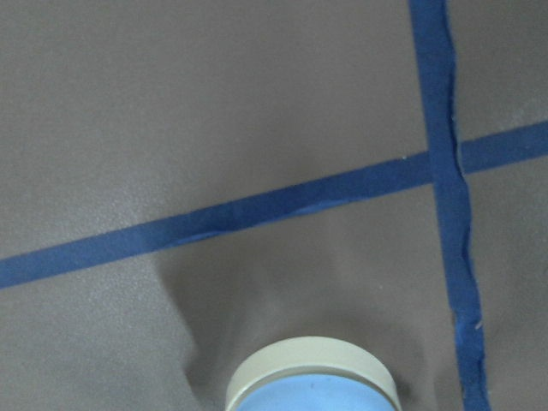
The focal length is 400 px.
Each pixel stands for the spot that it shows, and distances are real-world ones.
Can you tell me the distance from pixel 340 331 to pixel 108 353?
0.302ft

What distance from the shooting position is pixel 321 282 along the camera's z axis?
0.144 m

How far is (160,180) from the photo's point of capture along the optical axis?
132mm

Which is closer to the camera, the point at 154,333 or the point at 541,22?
the point at 541,22

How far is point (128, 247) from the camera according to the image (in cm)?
14.1

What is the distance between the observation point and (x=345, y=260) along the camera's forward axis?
141mm

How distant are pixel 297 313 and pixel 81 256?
0.081m

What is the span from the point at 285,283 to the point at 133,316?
0.197ft

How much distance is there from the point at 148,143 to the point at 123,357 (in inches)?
3.49

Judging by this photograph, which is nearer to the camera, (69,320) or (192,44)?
(192,44)

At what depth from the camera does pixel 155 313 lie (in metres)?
0.151

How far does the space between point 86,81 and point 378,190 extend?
0.098 meters

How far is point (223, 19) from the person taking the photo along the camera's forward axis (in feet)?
0.374

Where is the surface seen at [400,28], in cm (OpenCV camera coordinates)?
(3.6, -5.1, 11.4)

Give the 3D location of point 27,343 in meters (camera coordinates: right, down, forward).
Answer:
(-0.098, 0.054, 0.157)

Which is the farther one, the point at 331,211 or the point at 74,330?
the point at 74,330

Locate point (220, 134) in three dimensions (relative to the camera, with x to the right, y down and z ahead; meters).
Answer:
(-0.017, -0.023, 0.124)

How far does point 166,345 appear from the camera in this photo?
0.513ft

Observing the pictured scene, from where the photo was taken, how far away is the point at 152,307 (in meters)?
0.150

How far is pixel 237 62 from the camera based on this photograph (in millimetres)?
117
